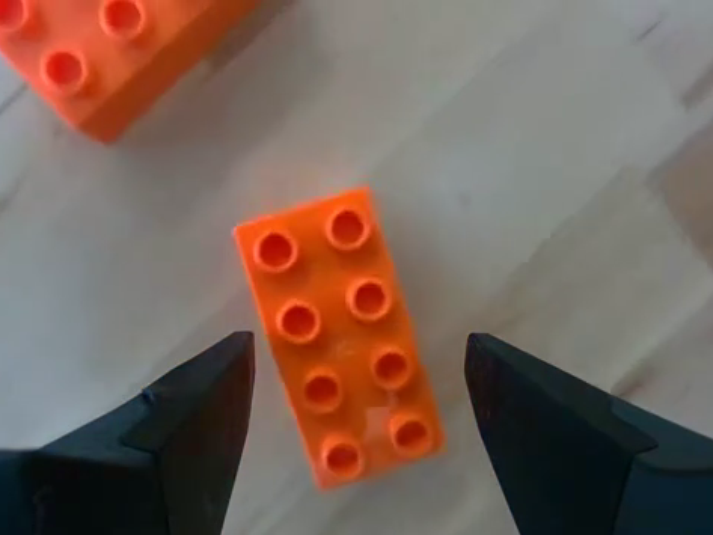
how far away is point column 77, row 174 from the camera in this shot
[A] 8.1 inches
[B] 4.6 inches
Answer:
B
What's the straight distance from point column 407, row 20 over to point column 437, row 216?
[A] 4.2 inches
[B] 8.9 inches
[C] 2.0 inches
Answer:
C
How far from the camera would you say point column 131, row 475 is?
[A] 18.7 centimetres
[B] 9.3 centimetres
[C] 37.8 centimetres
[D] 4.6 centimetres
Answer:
D
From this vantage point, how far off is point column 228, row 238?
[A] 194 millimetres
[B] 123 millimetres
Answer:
B
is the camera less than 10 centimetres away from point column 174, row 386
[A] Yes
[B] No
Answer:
A
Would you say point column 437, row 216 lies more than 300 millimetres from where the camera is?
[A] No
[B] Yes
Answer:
A
